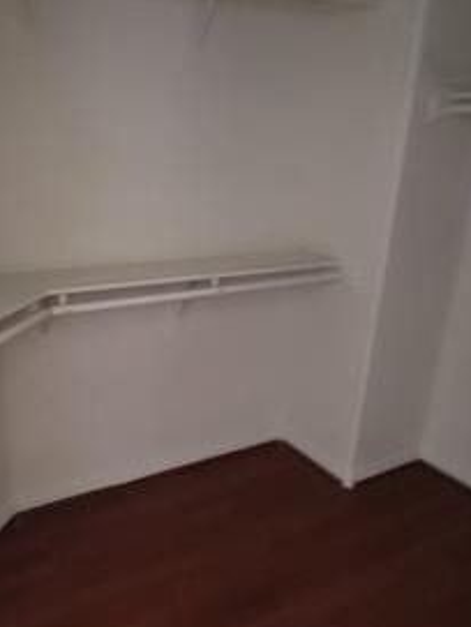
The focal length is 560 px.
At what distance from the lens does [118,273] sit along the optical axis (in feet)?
6.73

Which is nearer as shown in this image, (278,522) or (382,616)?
(382,616)

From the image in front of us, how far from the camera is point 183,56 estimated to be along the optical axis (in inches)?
84.0

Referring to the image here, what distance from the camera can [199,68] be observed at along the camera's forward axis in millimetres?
2180

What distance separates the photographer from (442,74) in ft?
7.48

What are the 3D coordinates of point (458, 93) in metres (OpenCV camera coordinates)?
(0.82, -0.81, 2.25)

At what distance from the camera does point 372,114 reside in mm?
2352

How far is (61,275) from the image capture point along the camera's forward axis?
1.98m

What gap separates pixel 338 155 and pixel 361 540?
5.34 feet

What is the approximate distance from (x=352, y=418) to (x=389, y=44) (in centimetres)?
153

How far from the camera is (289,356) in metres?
2.86

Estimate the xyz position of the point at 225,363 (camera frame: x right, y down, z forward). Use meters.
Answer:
(-0.06, 0.25, 2.64)

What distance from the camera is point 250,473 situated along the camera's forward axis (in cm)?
264

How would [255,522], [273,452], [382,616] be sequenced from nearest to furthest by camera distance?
[382,616] → [255,522] → [273,452]

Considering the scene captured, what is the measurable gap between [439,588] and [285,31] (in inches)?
87.6

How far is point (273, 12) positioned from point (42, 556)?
7.47 feet

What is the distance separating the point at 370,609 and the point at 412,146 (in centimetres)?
172

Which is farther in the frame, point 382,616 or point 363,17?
point 363,17

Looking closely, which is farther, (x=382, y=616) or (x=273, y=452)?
(x=273, y=452)

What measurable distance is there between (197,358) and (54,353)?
684 millimetres

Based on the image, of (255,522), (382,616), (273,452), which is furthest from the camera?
(273,452)

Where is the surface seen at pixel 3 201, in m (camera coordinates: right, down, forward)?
(-0.80, -0.37, 1.86)

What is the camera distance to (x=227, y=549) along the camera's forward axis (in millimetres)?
2118
